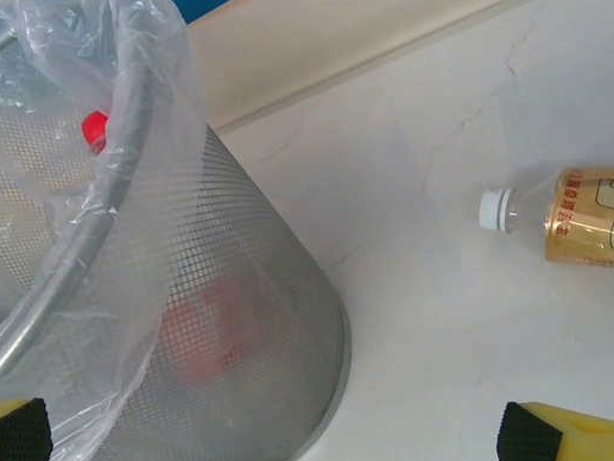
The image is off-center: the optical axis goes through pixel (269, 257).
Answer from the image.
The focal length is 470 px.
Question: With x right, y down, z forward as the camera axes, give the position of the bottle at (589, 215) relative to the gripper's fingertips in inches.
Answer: (7.5, -2.3, 7.3)

